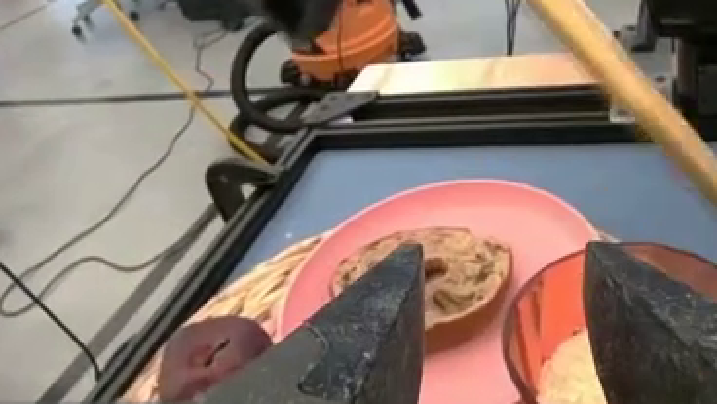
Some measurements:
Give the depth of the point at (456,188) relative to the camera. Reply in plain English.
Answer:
43.9 cm from the camera.
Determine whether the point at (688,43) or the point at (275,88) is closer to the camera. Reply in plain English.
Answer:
Closer: the point at (688,43)
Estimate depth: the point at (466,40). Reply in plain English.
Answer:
It's about 268.9 cm away.
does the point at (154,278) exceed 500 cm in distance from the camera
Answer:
nope
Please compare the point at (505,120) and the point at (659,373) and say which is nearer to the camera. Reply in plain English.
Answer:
The point at (659,373), it seems.
